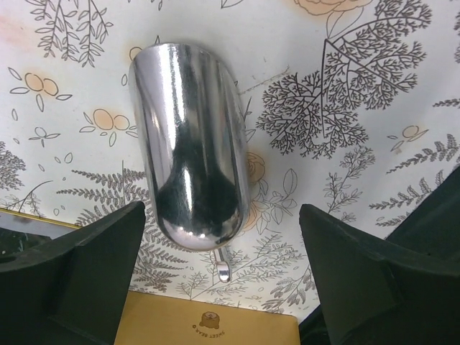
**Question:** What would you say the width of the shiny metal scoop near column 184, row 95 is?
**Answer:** 5.2 cm.

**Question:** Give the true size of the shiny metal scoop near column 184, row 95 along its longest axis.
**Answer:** 9.6 cm.

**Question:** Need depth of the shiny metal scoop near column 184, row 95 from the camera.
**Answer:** 11.9 cm.

